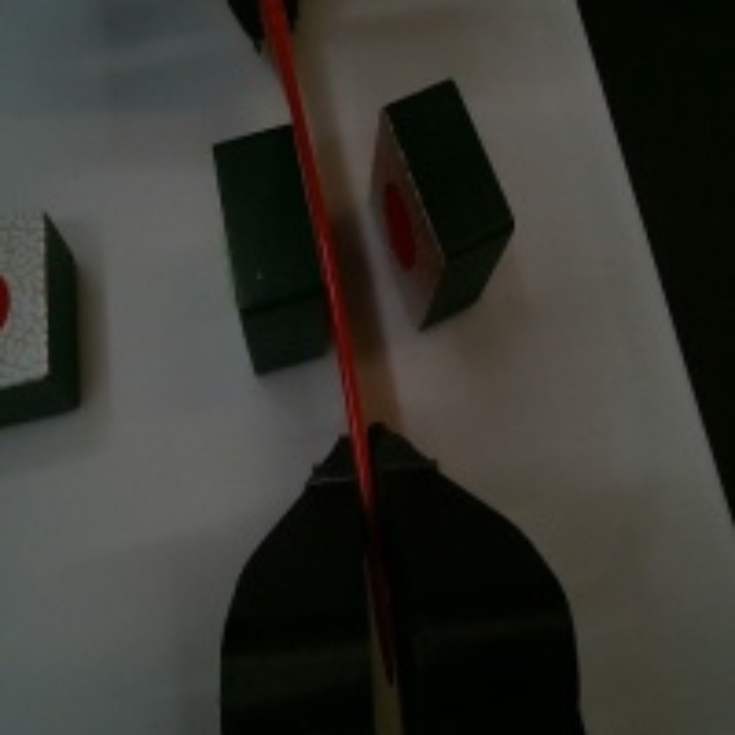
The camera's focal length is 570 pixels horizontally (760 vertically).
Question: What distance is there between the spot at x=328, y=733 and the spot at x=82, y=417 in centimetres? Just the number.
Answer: 10.3

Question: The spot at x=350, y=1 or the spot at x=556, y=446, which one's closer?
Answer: spot at x=556, y=446

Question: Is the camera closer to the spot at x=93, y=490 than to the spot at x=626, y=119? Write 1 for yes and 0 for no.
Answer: 1

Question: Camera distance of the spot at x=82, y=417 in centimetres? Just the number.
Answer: 14.6

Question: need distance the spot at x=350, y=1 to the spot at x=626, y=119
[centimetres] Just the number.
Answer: 9.1

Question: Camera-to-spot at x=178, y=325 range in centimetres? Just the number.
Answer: 15.2

